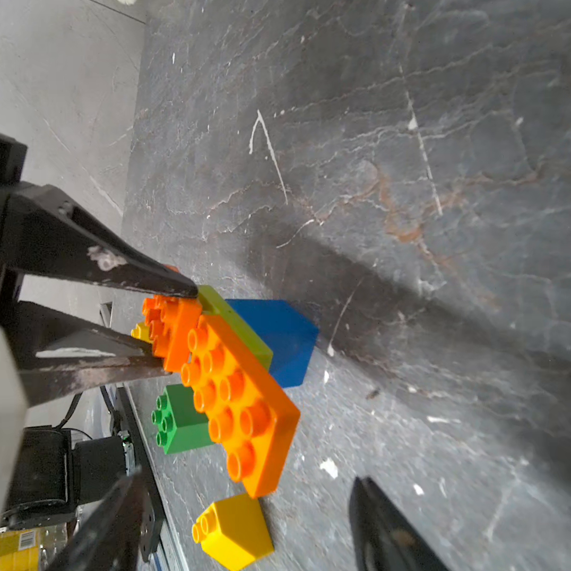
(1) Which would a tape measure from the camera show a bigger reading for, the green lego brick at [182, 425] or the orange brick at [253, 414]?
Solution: The green lego brick
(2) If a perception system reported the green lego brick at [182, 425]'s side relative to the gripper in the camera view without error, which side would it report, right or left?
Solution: Left
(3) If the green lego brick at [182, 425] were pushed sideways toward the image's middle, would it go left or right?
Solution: Right
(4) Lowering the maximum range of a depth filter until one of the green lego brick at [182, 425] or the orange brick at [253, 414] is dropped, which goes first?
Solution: The green lego brick
